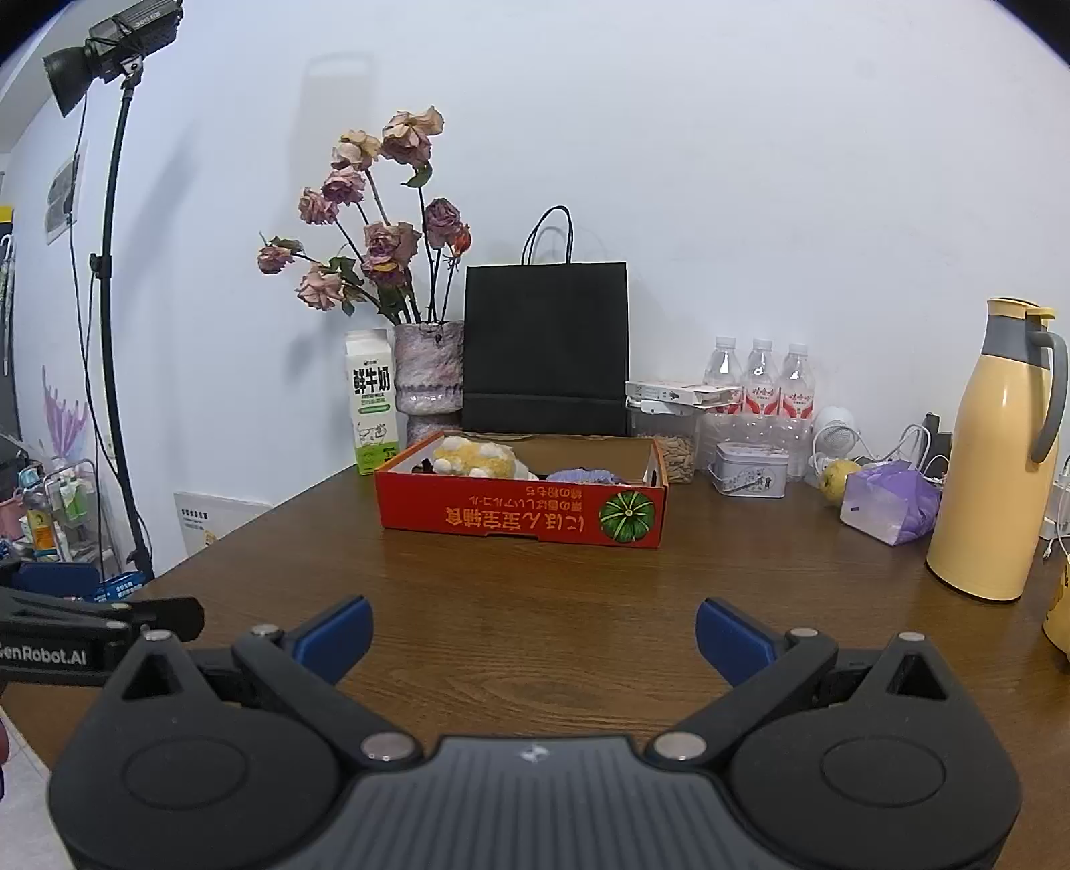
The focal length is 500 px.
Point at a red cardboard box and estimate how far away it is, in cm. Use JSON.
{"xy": [614, 514], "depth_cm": 51.5}
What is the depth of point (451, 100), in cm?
71.1
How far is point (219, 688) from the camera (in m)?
0.07
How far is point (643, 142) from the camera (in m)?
0.67
